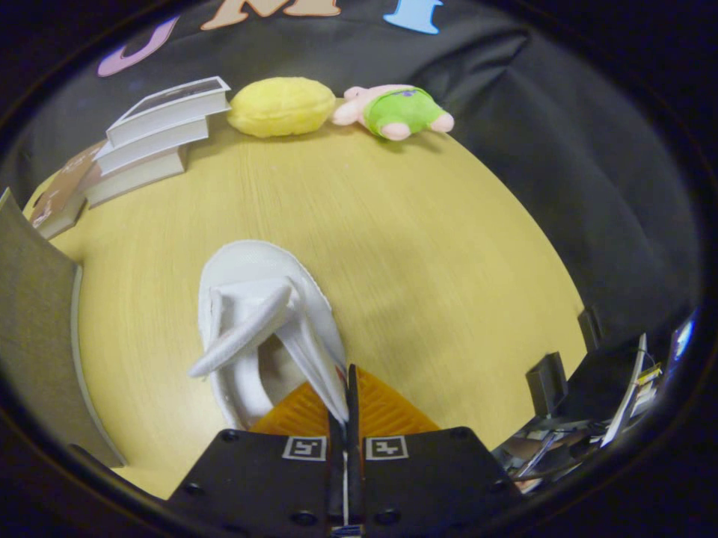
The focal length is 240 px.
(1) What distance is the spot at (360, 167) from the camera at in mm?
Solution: 308 mm
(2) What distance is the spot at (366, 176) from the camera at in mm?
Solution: 302 mm
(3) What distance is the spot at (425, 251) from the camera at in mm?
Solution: 265 mm
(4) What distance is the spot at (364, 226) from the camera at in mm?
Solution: 261 mm
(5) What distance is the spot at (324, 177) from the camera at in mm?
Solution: 283 mm
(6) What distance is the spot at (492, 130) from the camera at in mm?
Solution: 631 mm
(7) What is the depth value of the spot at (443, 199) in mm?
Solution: 321 mm
